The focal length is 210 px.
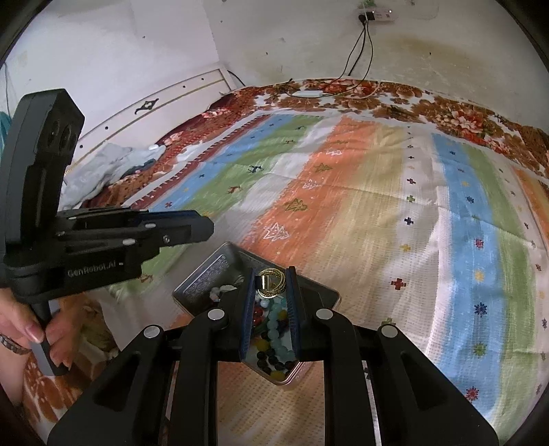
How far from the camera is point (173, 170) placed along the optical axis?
0.576m

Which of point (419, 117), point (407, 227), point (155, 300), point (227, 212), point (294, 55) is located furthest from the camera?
point (294, 55)

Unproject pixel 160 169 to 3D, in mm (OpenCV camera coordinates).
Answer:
(-365, -179, 597)

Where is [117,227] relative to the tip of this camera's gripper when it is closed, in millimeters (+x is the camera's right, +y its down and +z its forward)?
(-125, -35, 5)

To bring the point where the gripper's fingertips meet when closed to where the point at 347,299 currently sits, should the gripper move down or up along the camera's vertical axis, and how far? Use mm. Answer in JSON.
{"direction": "down", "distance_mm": 50}

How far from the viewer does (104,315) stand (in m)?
0.214

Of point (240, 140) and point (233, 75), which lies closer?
point (240, 140)

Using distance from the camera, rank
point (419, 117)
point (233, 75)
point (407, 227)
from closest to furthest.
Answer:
point (407, 227) → point (419, 117) → point (233, 75)

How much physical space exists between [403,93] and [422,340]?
953mm

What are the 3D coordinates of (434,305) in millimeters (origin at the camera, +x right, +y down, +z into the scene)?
(186, 94, 179)

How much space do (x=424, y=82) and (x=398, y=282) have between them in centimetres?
98.8

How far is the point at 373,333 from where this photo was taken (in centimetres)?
6.8

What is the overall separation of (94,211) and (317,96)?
0.966 meters

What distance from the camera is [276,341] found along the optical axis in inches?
7.54

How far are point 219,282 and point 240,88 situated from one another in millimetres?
1192

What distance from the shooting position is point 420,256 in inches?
9.19

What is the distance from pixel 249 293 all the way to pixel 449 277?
10.53 inches

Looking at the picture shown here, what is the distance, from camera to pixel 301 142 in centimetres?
53.4

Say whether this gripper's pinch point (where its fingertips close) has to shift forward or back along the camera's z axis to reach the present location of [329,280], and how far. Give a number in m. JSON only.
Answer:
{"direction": "forward", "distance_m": 0.117}

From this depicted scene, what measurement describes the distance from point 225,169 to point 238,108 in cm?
58.0

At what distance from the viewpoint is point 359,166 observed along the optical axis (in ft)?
1.339

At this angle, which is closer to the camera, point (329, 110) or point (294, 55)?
point (329, 110)

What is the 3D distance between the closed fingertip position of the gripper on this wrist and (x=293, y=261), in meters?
0.150

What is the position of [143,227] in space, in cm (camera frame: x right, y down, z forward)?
(-7.6, 0.2, 10.7)

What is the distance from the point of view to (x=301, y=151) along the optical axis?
1.624ft

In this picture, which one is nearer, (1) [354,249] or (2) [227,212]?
(1) [354,249]

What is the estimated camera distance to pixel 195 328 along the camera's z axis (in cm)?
6.7
